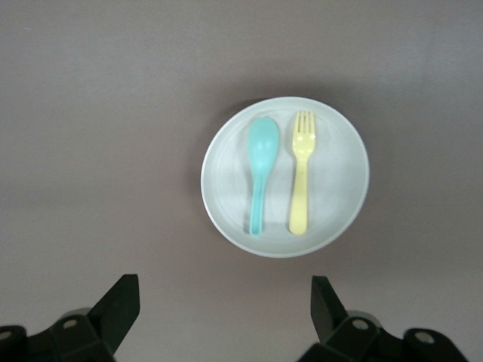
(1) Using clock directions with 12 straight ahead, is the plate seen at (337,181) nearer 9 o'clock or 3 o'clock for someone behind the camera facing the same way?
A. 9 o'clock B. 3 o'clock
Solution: B.
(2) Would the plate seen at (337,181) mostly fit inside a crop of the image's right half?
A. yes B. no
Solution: A.
